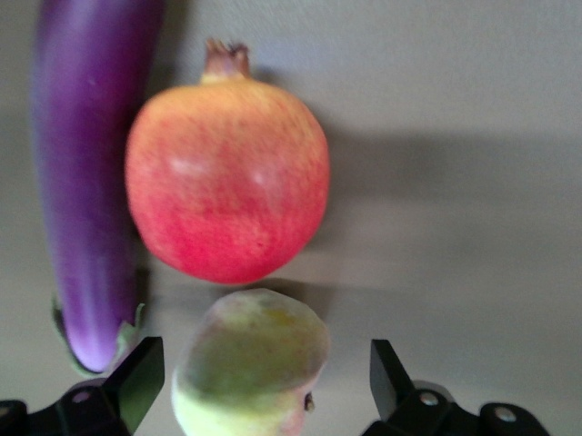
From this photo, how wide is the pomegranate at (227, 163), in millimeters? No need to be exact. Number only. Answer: 71
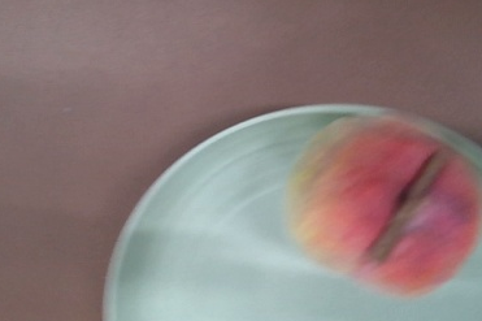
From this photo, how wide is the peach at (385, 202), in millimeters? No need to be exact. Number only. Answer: 81
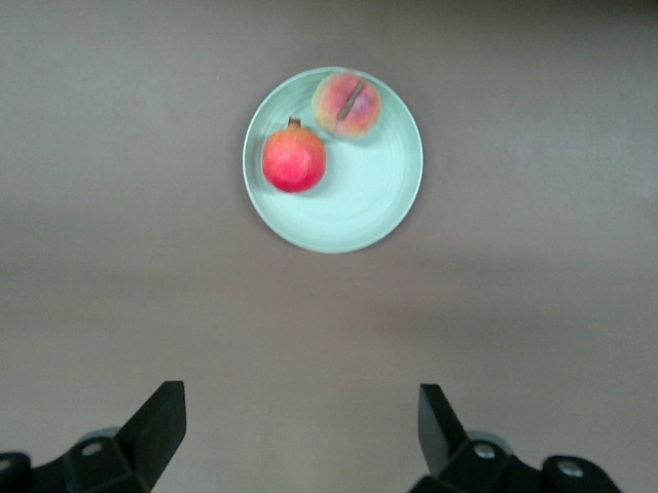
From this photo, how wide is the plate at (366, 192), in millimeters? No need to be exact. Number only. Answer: 227
